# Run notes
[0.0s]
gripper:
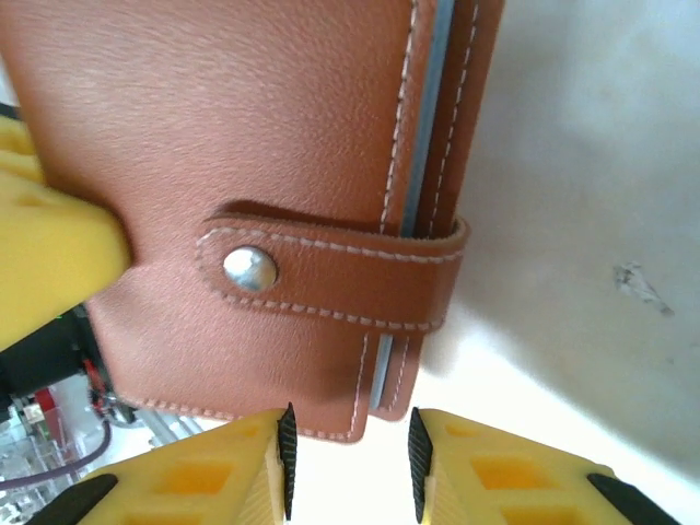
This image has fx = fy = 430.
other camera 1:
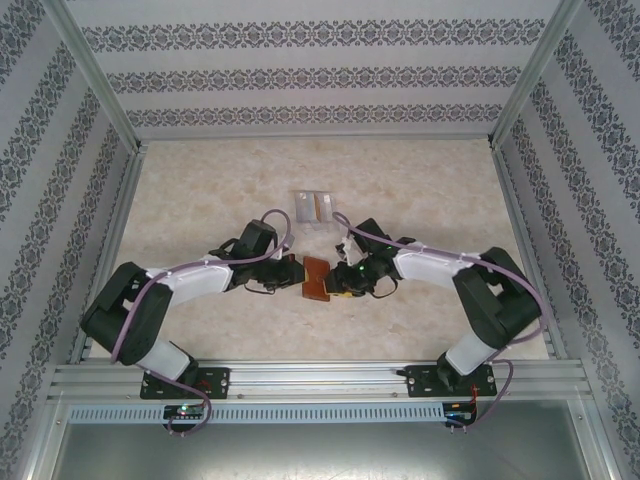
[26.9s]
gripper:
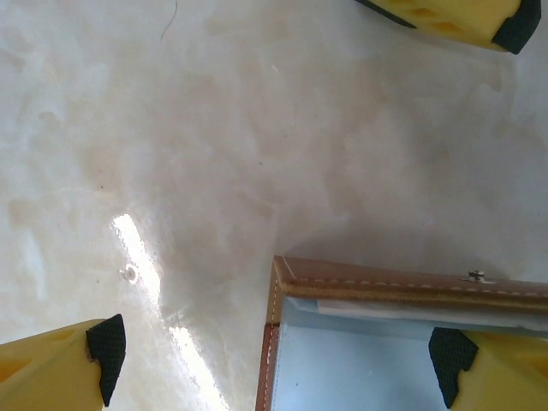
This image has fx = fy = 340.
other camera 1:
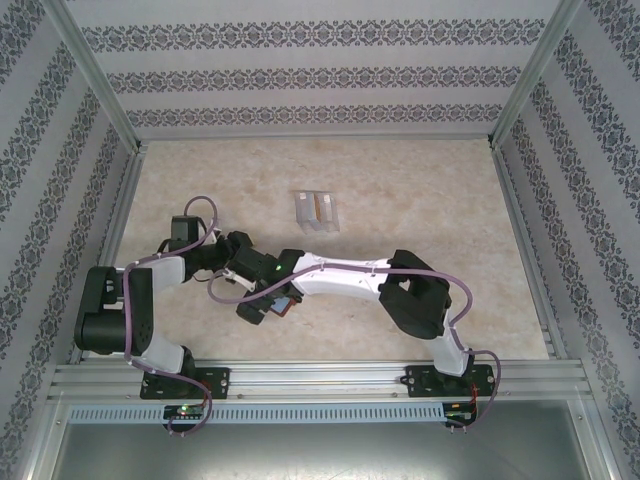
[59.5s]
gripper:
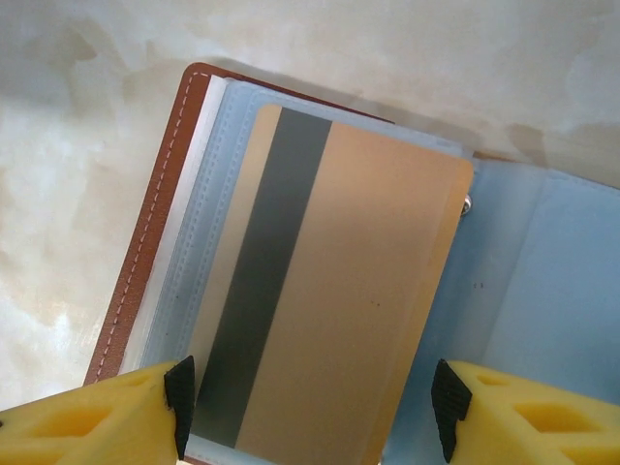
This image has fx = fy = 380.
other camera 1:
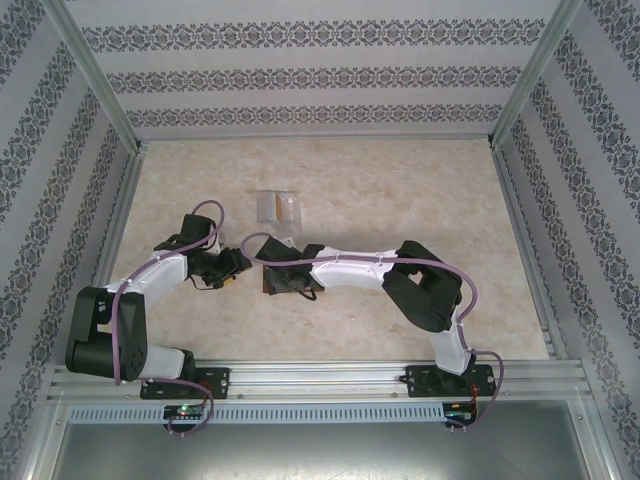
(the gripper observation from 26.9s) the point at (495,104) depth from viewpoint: 13.8 cm
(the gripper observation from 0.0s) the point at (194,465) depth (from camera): 7.0 cm
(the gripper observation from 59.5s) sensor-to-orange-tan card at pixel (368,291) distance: 8.9 cm
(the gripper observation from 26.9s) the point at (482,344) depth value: 7.3 cm
